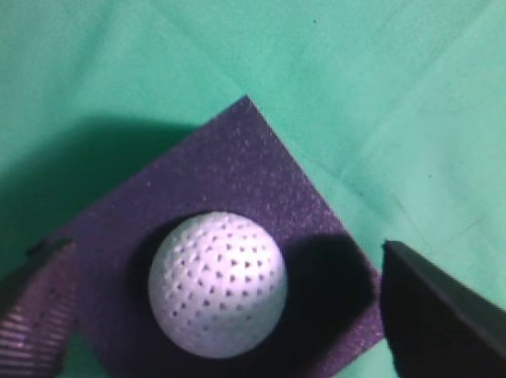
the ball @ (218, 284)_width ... 4.0 cm
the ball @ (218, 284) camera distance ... 12.2 cm
